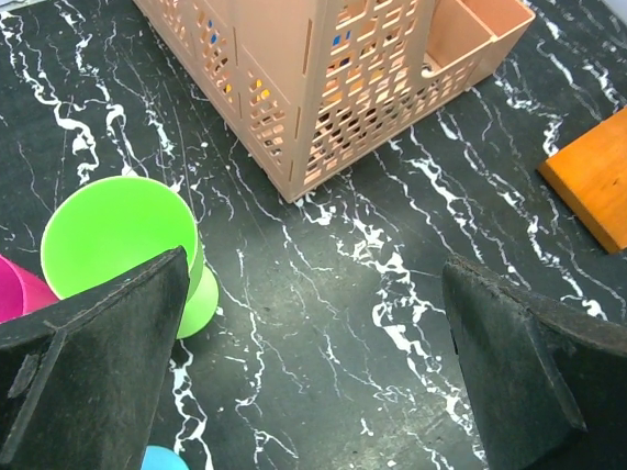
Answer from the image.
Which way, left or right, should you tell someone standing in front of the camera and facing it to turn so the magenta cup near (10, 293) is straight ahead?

Right.

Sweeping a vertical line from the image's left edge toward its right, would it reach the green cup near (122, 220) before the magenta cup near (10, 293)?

No.

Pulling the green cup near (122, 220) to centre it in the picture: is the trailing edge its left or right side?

Left.

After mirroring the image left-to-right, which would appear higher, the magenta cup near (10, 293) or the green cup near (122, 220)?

The green cup.

